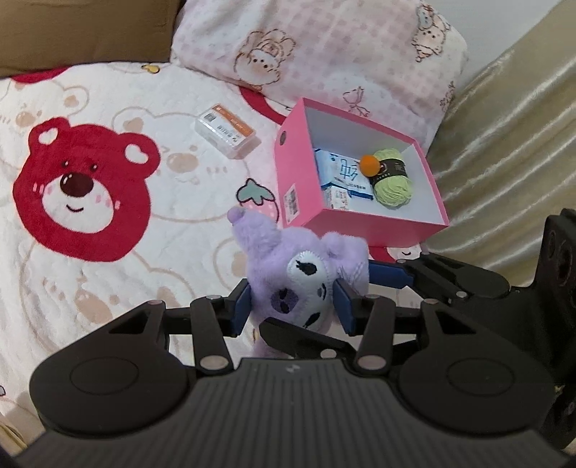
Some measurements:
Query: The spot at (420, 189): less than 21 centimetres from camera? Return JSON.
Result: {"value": false}
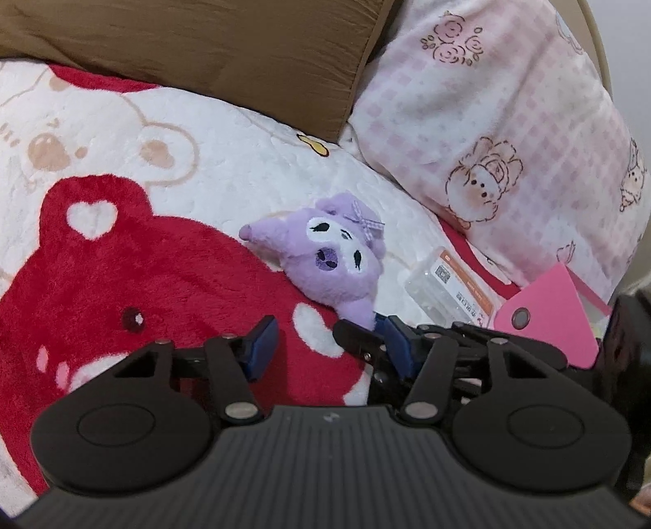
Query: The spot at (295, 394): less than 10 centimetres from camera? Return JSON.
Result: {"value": false}
